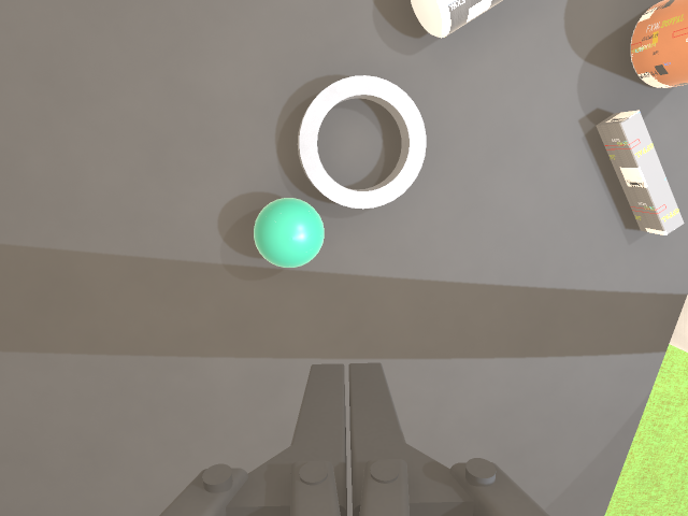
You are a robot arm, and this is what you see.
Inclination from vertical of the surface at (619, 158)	0 degrees
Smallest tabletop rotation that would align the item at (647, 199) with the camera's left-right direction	58 degrees
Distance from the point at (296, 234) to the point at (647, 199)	32.2 centimeters
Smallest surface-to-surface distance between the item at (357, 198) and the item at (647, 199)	17.0 centimeters
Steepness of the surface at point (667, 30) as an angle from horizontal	90 degrees
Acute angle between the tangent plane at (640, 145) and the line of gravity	90 degrees
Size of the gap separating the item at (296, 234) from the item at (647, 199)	26.8 centimeters
